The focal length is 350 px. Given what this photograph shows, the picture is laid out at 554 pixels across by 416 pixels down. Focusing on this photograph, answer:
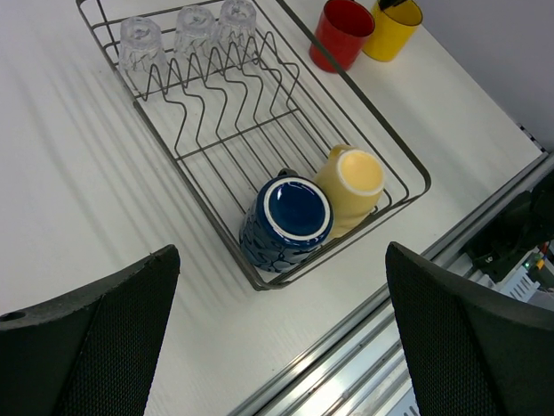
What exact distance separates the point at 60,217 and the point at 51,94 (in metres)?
0.18

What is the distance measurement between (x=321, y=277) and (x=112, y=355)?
0.37m

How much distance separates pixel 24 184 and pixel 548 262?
748mm

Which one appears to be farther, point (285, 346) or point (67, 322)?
point (285, 346)

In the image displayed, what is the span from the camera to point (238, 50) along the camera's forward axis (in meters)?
0.54

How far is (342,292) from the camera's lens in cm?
44.1

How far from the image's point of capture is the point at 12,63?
46.0 cm

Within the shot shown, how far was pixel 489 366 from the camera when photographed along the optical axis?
72 mm

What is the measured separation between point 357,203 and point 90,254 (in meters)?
0.30

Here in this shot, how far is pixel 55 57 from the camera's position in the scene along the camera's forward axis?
18.93 inches

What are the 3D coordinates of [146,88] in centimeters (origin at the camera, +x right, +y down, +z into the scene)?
(-17.7, -16.1, 47.1)

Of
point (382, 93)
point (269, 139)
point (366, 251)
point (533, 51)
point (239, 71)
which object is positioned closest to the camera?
point (366, 251)

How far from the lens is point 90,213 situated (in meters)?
0.41

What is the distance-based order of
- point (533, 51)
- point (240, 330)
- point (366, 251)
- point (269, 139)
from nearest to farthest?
point (240, 330) < point (366, 251) < point (269, 139) < point (533, 51)

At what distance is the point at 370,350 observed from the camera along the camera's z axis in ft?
1.37

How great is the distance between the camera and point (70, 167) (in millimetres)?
421

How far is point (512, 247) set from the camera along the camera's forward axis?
0.52 m

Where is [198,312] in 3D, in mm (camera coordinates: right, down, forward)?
(-87, 116, 389)

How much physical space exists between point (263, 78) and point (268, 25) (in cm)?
13.2

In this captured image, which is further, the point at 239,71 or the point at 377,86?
the point at 377,86

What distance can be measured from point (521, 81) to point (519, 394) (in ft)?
2.76

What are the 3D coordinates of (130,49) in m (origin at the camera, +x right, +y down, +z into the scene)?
(-0.174, -0.188, 0.412)

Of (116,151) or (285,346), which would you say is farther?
(116,151)
